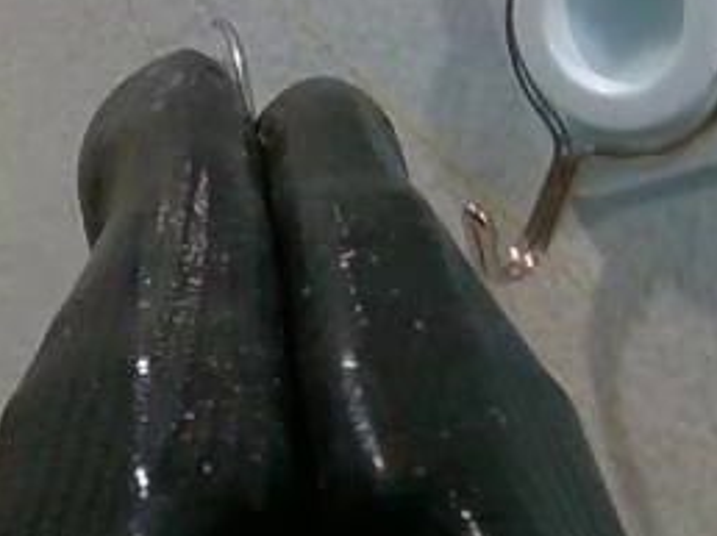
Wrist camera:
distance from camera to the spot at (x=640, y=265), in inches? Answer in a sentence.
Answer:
The depth of the spot at (x=640, y=265) is 6.1 in.
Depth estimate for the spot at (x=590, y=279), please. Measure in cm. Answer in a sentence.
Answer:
The spot at (x=590, y=279) has a depth from the camera of 16.2 cm.
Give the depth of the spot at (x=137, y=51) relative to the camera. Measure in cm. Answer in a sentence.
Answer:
The z-distance from the camera to the spot at (x=137, y=51) is 22.2 cm.
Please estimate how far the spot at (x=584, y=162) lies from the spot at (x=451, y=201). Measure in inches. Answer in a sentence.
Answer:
The estimated distance from the spot at (x=451, y=201) to the spot at (x=584, y=162) is 1.0 in.
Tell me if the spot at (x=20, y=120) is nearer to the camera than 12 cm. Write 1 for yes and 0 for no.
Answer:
0
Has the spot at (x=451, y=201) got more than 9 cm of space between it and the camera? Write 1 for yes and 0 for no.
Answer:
1
